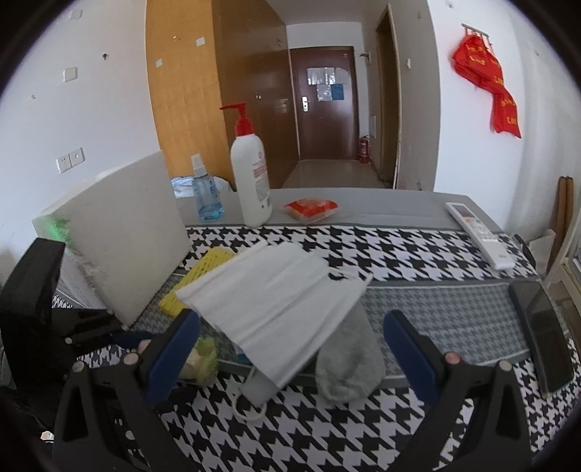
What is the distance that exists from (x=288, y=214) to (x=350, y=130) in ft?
11.65

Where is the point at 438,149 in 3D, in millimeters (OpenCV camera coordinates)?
(820, -542, 948)

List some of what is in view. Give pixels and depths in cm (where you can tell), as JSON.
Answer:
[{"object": "phone", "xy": [545, 333]}, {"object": "orange packet", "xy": [311, 208], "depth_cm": 34.5}, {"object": "pump bottle", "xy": [251, 178], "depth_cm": 31.4}, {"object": "remote", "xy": [479, 232], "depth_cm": 25.3}, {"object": "masks", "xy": [275, 301], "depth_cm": 17.8}, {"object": "blue spray bottle", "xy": [204, 192], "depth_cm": 37.4}]

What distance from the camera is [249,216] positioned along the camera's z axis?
34.8 centimetres

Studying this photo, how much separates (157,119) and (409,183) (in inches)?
77.69

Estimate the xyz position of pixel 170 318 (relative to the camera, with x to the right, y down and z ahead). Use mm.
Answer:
(-135, 81, 215)

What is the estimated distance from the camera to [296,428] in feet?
0.40

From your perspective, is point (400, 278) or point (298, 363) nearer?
point (298, 363)

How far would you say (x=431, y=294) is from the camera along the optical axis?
206 millimetres

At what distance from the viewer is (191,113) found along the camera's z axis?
46.10 inches

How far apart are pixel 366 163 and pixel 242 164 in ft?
11.39

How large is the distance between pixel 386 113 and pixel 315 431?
278.5 centimetres

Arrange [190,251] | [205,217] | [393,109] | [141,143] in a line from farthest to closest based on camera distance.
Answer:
1. [393,109]
2. [141,143]
3. [205,217]
4. [190,251]

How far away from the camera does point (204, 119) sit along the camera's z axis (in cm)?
119.3

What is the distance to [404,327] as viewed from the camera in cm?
8.5

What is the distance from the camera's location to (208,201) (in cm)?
38.5

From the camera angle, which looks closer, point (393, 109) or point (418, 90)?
point (418, 90)

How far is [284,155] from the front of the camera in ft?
8.95
